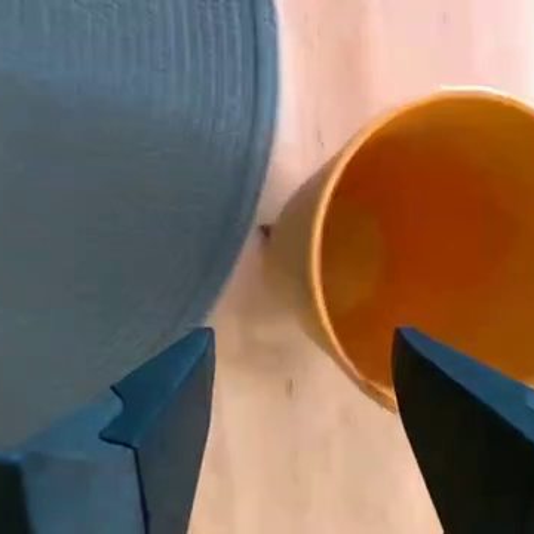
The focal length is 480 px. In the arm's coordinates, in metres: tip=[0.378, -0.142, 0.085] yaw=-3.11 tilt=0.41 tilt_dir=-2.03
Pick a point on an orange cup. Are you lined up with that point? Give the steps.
Orange cup: pixel (460, 245)
Where the gripper would land: (243, 311)
Error right in the picture ≈ 0.071 m
Error up in the picture ≈ 0.027 m
Picture right, in the arm's axes = (cos(yaw), sin(yaw)) = (cos(-3.11), sin(-3.11)) = (-1.000, -0.032)
Picture up, in the arm's axes = (-sin(yaw), cos(yaw)) = (0.032, -1.000)
Move = error right × picture right + error up × picture up = 0.071 × (-1.000, -0.032) + 0.027 × (0.032, -1.000) = (-0.070, -0.029) m
Goal = tip + move = (0.378, -0.142) + (-0.070, -0.029) = (0.308, -0.171) m
Length of the move = √((-0.070)² + (-0.029)²) = 0.076 m
Lined up (within 0.02 m)? 0.076 ≥ 0.02, so no
